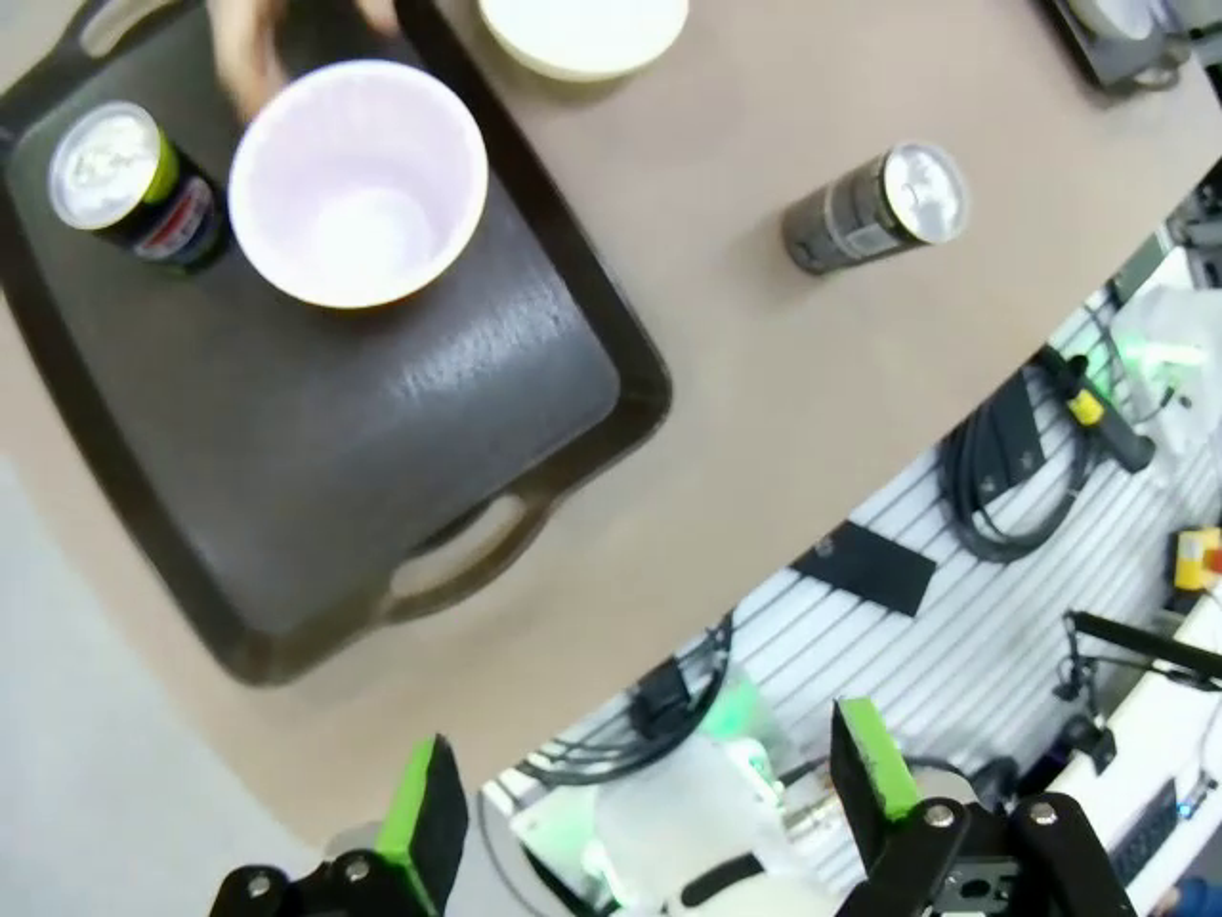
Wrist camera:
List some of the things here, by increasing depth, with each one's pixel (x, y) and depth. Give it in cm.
- black soda can: [115, 174], 19.8 cm
- black soda can: [909, 195], 28.6 cm
- white bowl: [569, 41], 30.3 cm
- white bowl: [359, 184], 32.1 cm
- black serving tray: [277, 459], 33.4 cm
- black cable: [581, 765], 50.7 cm
- black cable: [961, 453], 59.7 cm
- black cable: [1119, 371], 67.2 cm
- yellow device: [1194, 547], 68.2 cm

